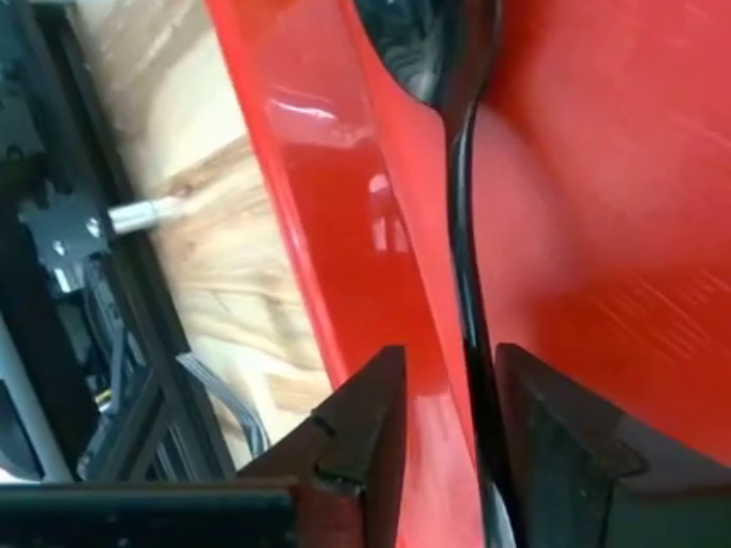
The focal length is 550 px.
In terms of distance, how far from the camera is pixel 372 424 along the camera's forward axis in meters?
0.071

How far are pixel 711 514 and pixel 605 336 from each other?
0.056m

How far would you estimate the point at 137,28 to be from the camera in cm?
21.8

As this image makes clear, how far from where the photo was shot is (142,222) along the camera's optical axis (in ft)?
0.880

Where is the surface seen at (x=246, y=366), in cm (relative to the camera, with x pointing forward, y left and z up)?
(23.8, 5.0, -3.9)

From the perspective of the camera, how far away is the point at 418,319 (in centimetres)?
13.2

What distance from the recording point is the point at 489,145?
101 millimetres

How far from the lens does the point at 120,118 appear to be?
0.262 meters

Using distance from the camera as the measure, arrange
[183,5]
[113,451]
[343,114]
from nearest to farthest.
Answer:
[343,114]
[183,5]
[113,451]

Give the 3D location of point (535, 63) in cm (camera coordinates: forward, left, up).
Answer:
(8.8, -2.8, 3.4)

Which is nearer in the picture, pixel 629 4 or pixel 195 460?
pixel 629 4

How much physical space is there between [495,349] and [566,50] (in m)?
0.055

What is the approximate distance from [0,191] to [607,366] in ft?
0.939

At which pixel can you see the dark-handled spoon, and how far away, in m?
[457,220], 0.101 m

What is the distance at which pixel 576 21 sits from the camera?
0.266ft

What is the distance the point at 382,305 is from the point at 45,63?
224 mm

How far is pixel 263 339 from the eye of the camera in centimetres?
21.5

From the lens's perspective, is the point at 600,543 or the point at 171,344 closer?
the point at 600,543
